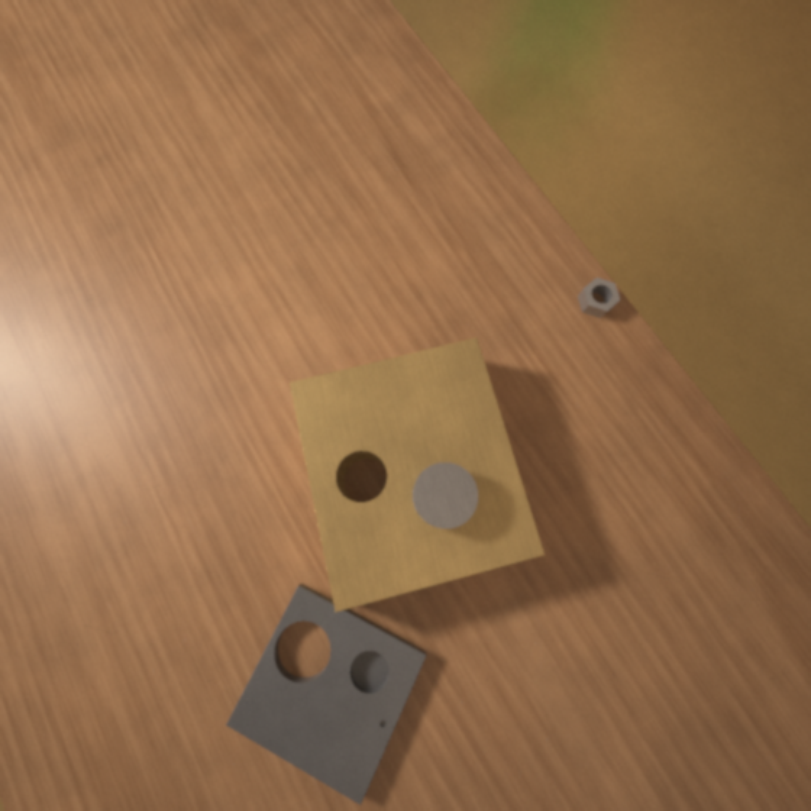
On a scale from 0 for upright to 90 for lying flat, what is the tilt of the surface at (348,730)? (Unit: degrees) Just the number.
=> 90
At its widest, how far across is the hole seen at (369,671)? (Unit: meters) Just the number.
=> 0.032
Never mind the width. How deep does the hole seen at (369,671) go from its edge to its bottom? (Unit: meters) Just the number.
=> 0.010
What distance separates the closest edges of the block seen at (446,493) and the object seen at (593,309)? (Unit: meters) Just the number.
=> 0.127
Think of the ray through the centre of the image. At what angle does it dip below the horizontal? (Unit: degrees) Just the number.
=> 76
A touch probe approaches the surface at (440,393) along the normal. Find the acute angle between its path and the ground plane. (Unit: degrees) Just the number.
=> 90
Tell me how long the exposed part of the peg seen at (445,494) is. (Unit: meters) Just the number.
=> 0.021
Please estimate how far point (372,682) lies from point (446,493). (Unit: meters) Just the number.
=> 0.178
